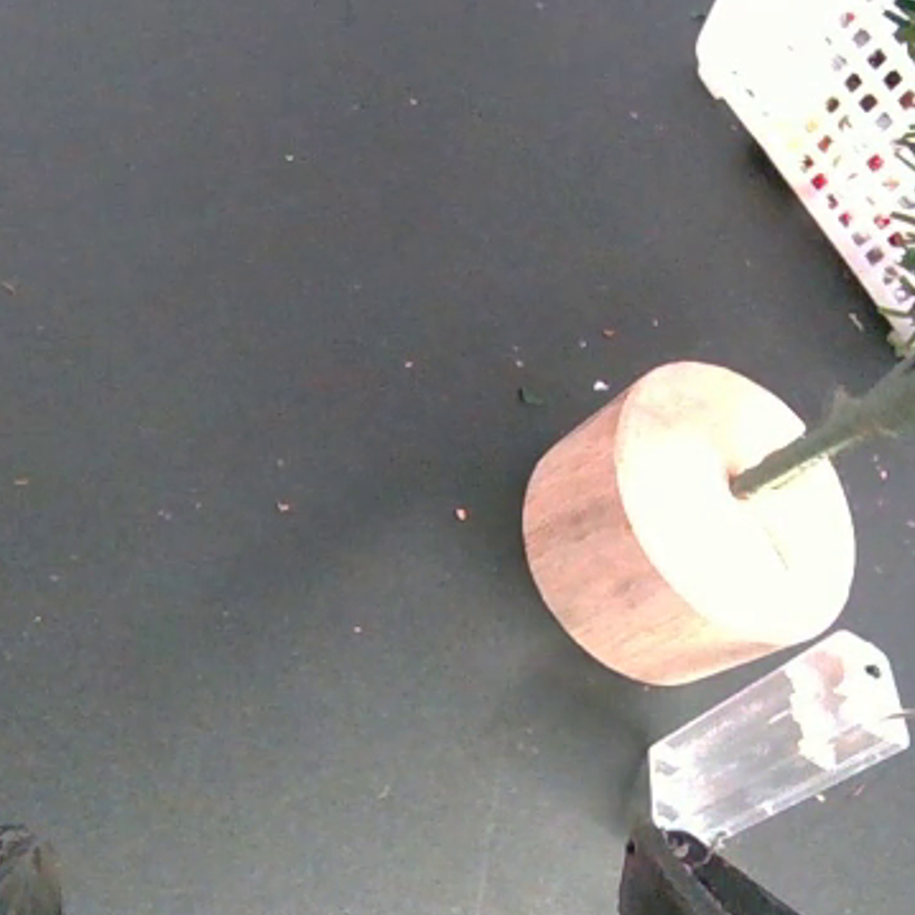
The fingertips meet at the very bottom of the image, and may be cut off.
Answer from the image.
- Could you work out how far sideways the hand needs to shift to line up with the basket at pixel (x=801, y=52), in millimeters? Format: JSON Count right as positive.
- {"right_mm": 189}
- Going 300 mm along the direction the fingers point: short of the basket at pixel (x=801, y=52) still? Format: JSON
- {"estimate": true}
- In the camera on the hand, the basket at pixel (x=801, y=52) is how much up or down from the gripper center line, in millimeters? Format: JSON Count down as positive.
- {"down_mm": -76}
